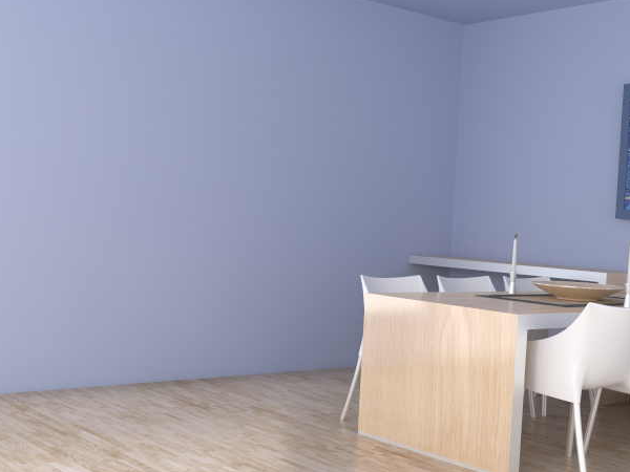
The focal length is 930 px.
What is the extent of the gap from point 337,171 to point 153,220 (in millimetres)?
1489

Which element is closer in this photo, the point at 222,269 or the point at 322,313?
the point at 222,269

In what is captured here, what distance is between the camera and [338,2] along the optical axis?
666 centimetres

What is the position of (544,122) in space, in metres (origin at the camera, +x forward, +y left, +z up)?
(6.74, -1.68, 0.84)

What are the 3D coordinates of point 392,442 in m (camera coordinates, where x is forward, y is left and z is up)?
(4.49, -0.38, -1.00)

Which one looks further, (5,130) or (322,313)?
(322,313)

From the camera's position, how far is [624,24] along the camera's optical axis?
6.23 meters

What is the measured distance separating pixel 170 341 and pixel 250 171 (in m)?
1.24

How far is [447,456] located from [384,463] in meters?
0.30

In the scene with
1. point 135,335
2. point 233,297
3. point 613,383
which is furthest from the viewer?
point 233,297

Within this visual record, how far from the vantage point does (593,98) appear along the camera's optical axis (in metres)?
6.40

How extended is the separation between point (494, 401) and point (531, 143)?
10.8ft

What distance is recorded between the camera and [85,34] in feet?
18.2

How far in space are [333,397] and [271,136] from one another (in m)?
1.84

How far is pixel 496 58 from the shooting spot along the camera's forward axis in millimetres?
7146

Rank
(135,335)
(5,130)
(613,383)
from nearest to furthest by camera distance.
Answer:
(613,383) → (5,130) → (135,335)

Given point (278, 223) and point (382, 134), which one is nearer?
point (278, 223)

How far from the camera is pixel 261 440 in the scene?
449 centimetres

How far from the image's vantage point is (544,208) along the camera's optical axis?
672 centimetres

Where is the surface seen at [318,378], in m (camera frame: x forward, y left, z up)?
(6.32, -0.03, -0.97)

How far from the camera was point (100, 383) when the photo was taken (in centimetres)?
570

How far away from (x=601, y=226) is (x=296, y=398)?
2.44 metres

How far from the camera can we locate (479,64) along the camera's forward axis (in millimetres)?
7284
